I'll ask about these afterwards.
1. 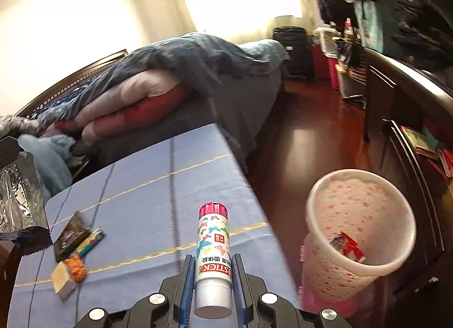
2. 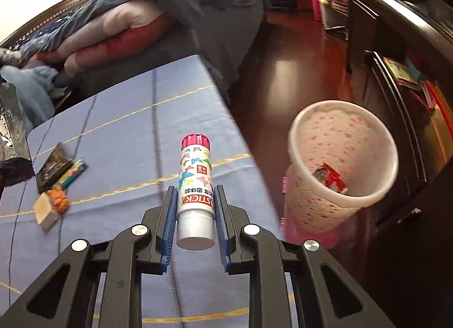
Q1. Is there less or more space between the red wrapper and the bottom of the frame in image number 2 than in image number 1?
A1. More

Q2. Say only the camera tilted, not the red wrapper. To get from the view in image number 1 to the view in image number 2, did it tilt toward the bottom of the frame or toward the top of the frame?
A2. Toward the bottom of the frame

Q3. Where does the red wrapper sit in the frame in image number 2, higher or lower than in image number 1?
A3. Higher

